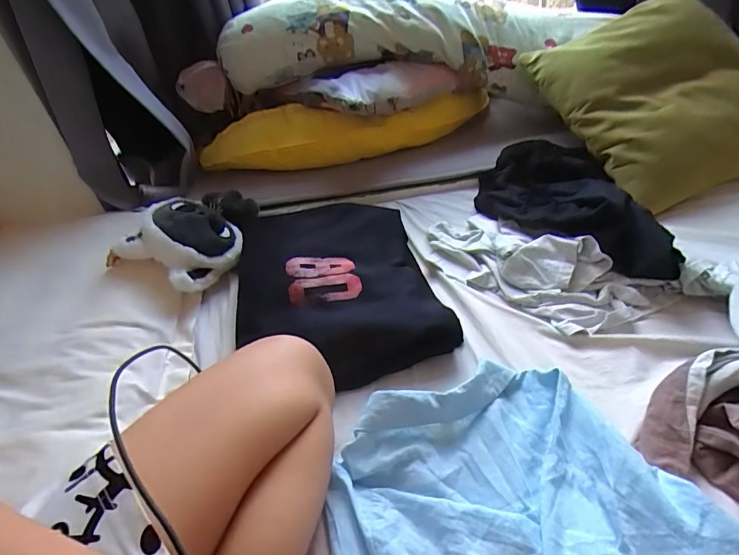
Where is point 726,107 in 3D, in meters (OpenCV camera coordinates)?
(0.648, -0.308, 0.811)

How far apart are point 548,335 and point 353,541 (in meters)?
0.356

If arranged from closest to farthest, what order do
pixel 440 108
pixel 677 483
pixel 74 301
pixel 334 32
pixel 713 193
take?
1. pixel 677 483
2. pixel 74 301
3. pixel 713 193
4. pixel 334 32
5. pixel 440 108

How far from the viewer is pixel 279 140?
38.23 inches

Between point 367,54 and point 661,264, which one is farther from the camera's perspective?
point 367,54

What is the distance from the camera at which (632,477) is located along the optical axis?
0.409m

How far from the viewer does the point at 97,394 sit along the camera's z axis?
56.5 centimetres

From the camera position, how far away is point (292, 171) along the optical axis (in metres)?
1.019

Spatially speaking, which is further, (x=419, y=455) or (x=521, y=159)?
(x=521, y=159)

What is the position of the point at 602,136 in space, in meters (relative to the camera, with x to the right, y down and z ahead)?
(0.423, -0.256, 0.810)

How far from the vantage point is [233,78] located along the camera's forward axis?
106.1cm

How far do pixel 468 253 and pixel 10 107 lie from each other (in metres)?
0.863

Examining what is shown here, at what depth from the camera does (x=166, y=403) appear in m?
0.448

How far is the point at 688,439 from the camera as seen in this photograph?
1.464 ft

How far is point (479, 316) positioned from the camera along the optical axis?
26.44 inches

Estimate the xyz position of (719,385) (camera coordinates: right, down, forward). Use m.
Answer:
(0.361, 0.111, 0.461)

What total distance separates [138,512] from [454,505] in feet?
0.905

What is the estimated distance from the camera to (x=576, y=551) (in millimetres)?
395

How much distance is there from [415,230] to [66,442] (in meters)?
0.603

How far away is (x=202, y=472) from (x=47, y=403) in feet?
0.950

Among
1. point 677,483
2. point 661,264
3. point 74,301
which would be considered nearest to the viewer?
point 677,483

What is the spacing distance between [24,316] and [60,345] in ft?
0.363

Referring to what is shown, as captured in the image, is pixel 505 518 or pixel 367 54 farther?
pixel 367 54
